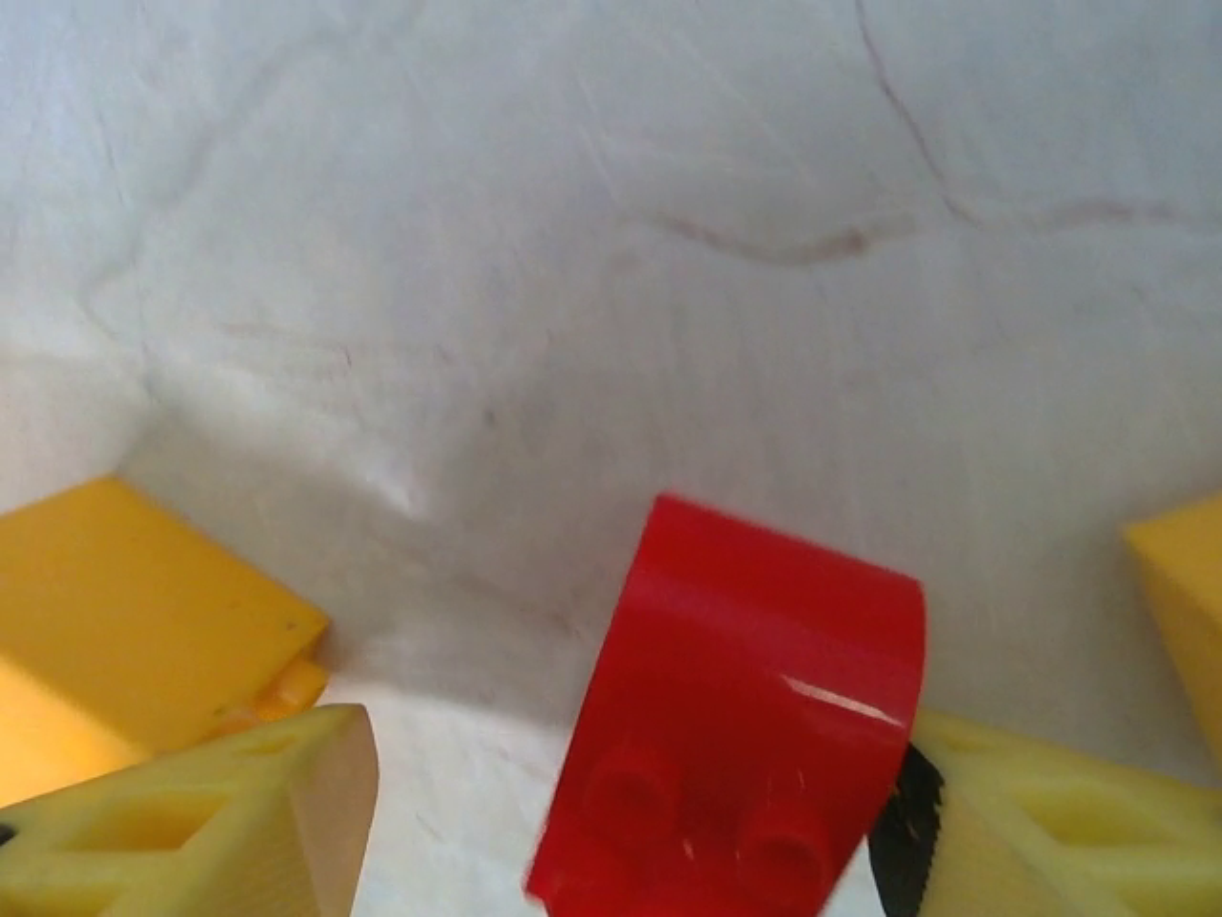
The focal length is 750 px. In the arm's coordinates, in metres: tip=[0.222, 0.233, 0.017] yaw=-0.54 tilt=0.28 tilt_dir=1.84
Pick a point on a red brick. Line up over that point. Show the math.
Red brick: at (736, 717)
Spot straight below the gripper: (614, 744)
Error right in the image: about 0.015 m
Error up in the image: about 0.015 m
Image right, in the arm's axes = (cos(yaw), sin(yaw)) = (cos(-0.54), sin(-0.54)) = (0.858, -0.514)
Image up, in the arm's axes = (-sin(yaw), cos(yaw)) = (0.514, 0.858)
Move = error right * image right + error up * image up = 0.015 * (0.858, -0.514) + 0.015 * (0.514, 0.858) = (0.021, 0.005) m
Goal = tip + move = (0.222, 0.233) + (0.021, 0.005) = (0.243, 0.238) m
Distance to move = sqrt(0.021^2 + 0.005^2) = 0.022 m
Lined up already (within 0.02 m)? 0.022 >= 0.02, so no
